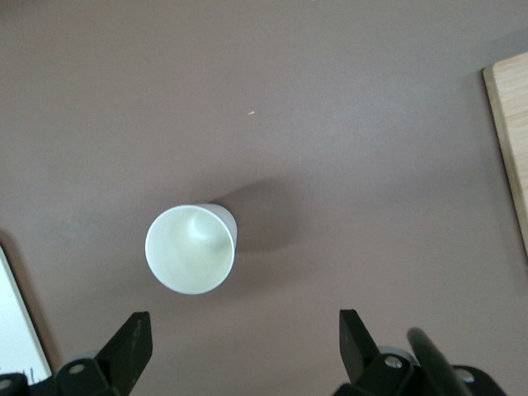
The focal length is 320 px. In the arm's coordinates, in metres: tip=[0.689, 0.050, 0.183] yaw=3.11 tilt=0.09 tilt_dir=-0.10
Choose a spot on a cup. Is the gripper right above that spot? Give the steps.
Cup: pixel (191, 238)
Where the gripper would land: (269, 235)
Error right in the image: about -0.083 m
Error up in the image: about -0.002 m
Image right, in the arm's axes = (cos(yaw), sin(yaw)) = (cos(3.11), sin(3.11)) = (-1.000, 0.032)
Image up, in the arm's axes = (-sin(yaw), cos(yaw)) = (-0.032, -1.000)
Move = error right * image right + error up * image up = -0.083 * (-1.000, 0.032) + (-0.002) * (-0.032, -1.000) = (0.083, -0.001) m
New position = tip + move = (0.689, 0.050) + (0.083, -0.001) = (0.772, 0.049) m
Length of the move = sqrt(0.083^2 + (-0.001)^2) = 0.083 m
Lined up (within 0.02 m)? 0.083 >= 0.02, so no
